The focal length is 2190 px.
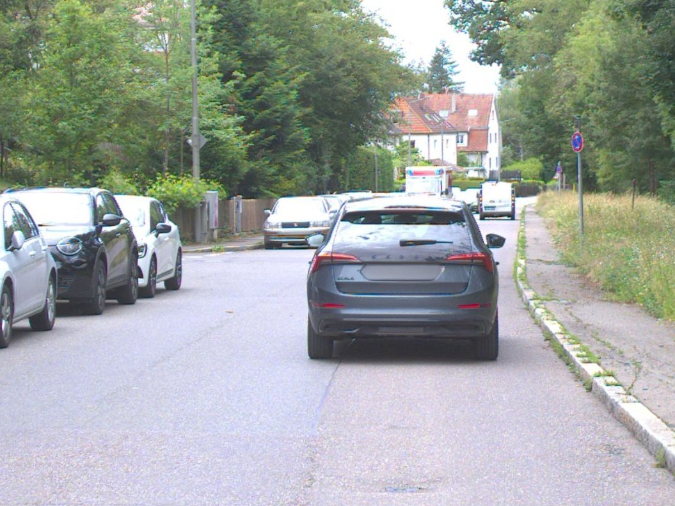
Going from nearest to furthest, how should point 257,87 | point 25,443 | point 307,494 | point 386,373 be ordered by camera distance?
point 307,494, point 25,443, point 386,373, point 257,87

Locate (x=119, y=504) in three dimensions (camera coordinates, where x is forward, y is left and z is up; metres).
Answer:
(10.54, 1.04, -1.20)

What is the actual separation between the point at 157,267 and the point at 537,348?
10172 mm

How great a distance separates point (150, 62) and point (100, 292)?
28319mm

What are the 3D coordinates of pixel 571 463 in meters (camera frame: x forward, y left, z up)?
(12.22, -1.30, -1.17)

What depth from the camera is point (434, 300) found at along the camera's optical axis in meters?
18.5

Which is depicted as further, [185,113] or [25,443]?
[185,113]

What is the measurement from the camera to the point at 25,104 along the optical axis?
36700 millimetres

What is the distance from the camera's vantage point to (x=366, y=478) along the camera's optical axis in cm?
1149

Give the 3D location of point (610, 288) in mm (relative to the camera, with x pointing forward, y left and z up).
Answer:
(32447, -4041, -525)

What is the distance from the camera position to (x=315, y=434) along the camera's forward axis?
13.7 meters

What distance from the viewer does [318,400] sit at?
15808mm

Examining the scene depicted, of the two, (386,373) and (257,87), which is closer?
(386,373)

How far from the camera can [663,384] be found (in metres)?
16.1

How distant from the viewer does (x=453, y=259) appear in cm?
1860

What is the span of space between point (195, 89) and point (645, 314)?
112ft

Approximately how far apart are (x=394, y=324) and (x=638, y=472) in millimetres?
6686

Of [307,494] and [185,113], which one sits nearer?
[307,494]

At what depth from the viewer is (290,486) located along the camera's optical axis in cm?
1121

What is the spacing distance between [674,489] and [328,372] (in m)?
7.27

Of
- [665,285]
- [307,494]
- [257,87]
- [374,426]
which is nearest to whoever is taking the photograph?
[307,494]

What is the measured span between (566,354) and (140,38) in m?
33.9

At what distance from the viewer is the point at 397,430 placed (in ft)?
45.3
